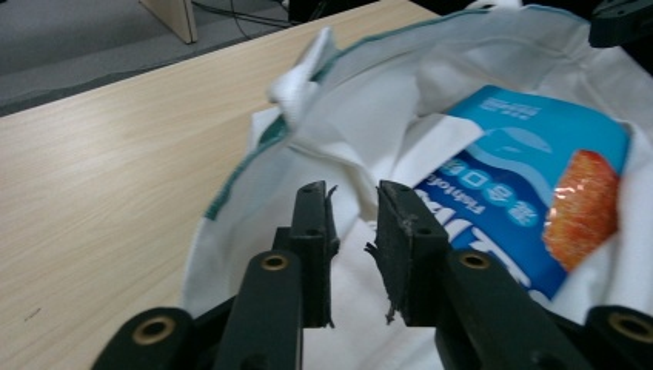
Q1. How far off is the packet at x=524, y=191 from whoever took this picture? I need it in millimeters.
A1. About 186 millimeters.

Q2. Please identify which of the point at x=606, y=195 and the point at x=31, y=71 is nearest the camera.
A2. The point at x=606, y=195.

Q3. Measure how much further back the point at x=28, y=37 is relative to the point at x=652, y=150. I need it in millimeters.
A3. About 1269 millimeters.

